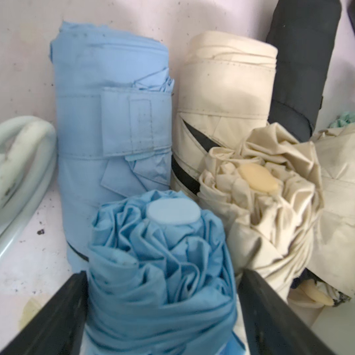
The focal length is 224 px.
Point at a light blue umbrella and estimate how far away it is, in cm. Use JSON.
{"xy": [160, 240], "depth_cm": 7.6}
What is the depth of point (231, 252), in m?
0.087
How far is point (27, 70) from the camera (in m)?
0.118
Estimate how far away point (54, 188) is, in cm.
13.1
